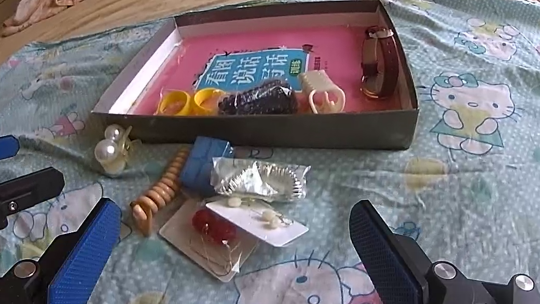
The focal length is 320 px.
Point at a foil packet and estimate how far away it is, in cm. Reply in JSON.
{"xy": [263, 183], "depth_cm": 22.0}
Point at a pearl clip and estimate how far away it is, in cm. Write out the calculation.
Location: (113, 149)
Opposite edges: (105, 173), (119, 125)
Size in the image = √((119 − 105)² + (173 − 125)²) = 50 px
Physical size ≈ 4.7 cm
Distance = focal length × physical size ÷ size in the image = 320 × 4.7 ÷ 50 = 30.1 cm
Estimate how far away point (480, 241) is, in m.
0.15
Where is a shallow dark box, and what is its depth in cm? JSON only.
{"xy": [258, 131], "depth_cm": 25.7}
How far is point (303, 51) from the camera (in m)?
0.37
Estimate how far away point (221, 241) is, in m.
0.21
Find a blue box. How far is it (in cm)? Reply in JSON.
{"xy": [206, 165], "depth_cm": 24.3}
